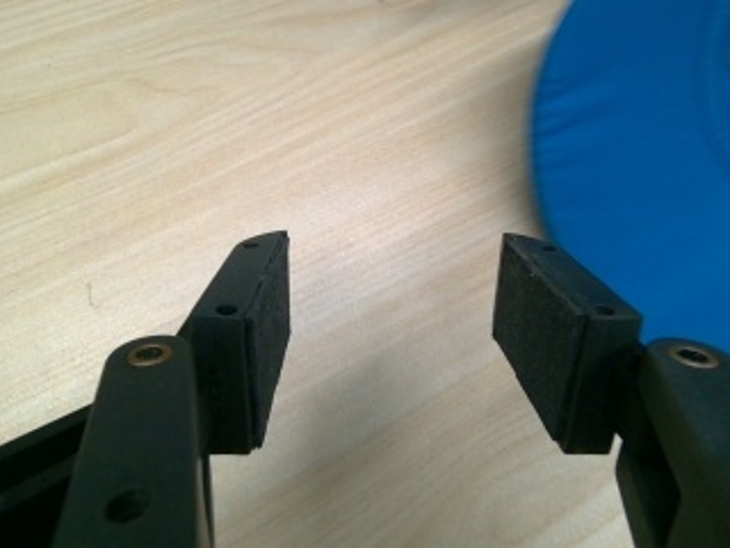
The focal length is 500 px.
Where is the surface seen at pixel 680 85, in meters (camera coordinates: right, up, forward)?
(0.098, 0.058, 0.152)

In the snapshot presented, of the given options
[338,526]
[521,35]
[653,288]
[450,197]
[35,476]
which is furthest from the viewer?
[521,35]

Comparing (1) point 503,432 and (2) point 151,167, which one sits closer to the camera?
(1) point 503,432

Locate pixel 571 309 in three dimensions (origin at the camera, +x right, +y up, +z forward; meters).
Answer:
(0.032, -0.005, 0.076)

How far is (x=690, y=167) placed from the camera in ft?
0.49

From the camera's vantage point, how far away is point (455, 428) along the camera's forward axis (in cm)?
12.8

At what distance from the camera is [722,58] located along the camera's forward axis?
153mm

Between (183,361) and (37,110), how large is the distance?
0.15 meters

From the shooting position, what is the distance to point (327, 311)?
141 mm

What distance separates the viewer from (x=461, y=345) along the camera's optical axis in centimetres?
13.8

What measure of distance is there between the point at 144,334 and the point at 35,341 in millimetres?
30

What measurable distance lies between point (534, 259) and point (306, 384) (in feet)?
0.23

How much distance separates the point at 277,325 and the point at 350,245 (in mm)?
58

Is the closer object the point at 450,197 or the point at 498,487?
the point at 498,487

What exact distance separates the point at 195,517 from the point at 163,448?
0.01 metres

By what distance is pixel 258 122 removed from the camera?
6.74 inches

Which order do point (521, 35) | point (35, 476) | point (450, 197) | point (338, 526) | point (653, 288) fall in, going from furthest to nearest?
point (521, 35) → point (450, 197) → point (653, 288) → point (338, 526) → point (35, 476)

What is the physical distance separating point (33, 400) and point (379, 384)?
91mm

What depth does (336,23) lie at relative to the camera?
7.66 inches

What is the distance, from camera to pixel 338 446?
0.12m

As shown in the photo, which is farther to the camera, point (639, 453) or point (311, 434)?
point (311, 434)

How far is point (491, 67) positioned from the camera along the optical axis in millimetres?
187

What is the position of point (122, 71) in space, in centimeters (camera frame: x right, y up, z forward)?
(-8.9, 7.4, 18.0)
